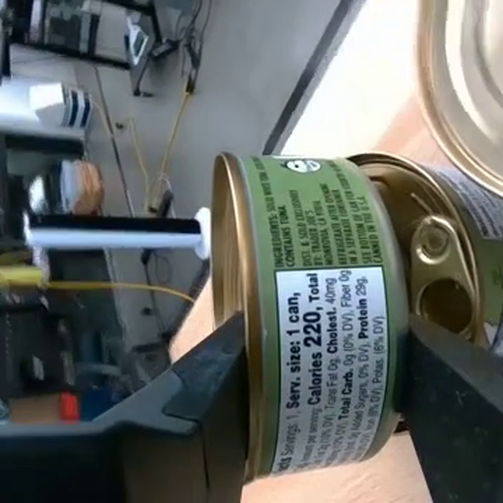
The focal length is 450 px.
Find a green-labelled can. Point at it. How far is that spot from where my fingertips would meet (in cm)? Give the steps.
Where the fingertips would meet: at (333, 328), depth ≈ 10.9 cm
Green-labelled can: at (306, 257), depth ≈ 8.9 cm
Forward = object depth - fingertip depth = 8.9 - 10.9 = -2.0 cm
Right of the fingertips ≈ -0.7 cm
Down from the fingertips ≈ -1.7 cm
Straight-line distance = √(forward² + right² + down²) = √((-2.0)² + (-0.7)² + (-1.7)²) = 2.7 cm
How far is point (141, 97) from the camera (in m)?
3.465
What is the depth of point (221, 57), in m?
2.457
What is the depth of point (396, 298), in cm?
9.0
